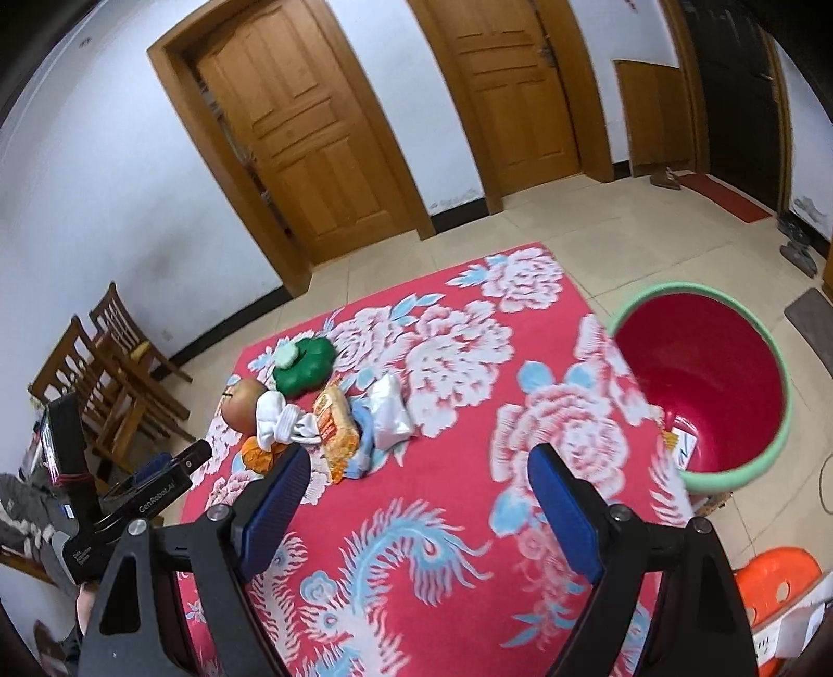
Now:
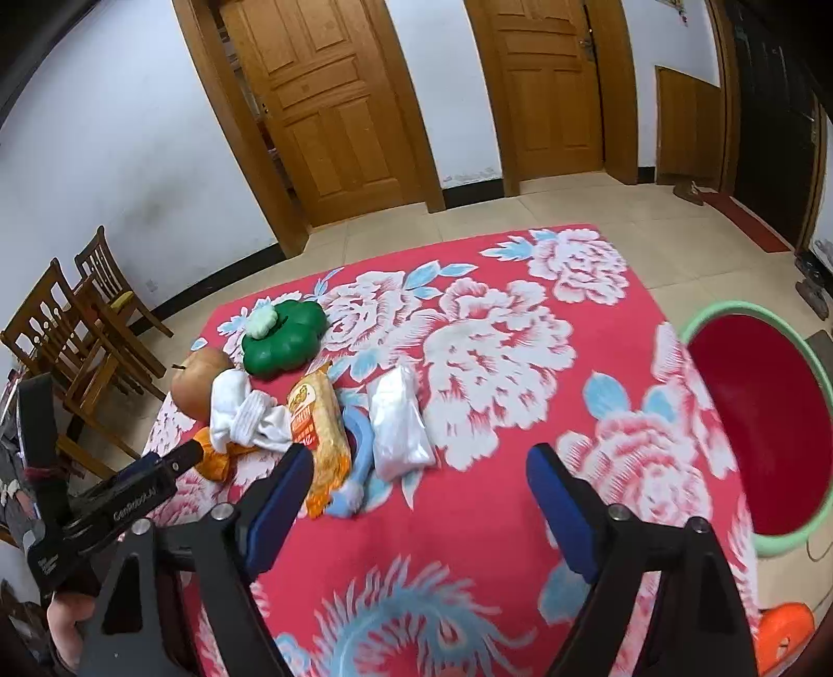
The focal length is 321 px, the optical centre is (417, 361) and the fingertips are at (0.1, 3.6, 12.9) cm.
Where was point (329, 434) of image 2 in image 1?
[343, 423]
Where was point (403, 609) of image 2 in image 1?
[399, 534]
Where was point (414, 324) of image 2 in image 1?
[399, 345]
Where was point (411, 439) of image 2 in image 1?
[396, 419]
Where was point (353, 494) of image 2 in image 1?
[361, 460]
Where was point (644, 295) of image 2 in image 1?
[575, 295]
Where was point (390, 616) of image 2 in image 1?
[391, 541]
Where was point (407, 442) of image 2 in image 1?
[393, 421]
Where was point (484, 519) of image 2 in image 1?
[449, 467]
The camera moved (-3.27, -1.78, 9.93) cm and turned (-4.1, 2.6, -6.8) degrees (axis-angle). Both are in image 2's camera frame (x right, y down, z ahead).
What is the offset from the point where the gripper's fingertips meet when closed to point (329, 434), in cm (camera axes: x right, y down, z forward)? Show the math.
In image 1: (343, 423)
Lens distortion: small
Without the rotation = (343, 423) rotated by (4.1, -2.6, 6.8) degrees = (323, 390)
Parallax in y = 390 - 434 = -44 px
Pixels from centre = 390 - 361 = 29 px
Depth = (focal length · move down - pixels from centre · move ahead) / parallax = (321 · (-1.78) - 29 · 9.93) / (-44) = (-571.38 - 287.97) / (-44) = -859.35 / (-44) = 19.5 cm
Right of the camera ≈ -5.6 cm
Down from the camera ≈ 4.6 cm
From the fingertips = (right, down, depth) - fingertips = (-5.6, 4.6, 19.5) - (0.1, 3.6, 12.9) = (-5.7, 1.0, 6.6) cm
Between the fingers? no
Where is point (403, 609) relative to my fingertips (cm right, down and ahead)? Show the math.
In image 1: (399, 534)
Lens distortion: too large to triangulate
Estimated depth ≈ 13.6 cm
Right of the camera ≈ -0.8 cm
Down from the camera ≈ 13.5 cm
From the fingertips = (right, down, depth) - fingertips = (-0.8, 13.5, 13.6) - (0.1, 3.6, 12.9) = (-0.9, 9.9, 0.7) cm
Between the fingers? no
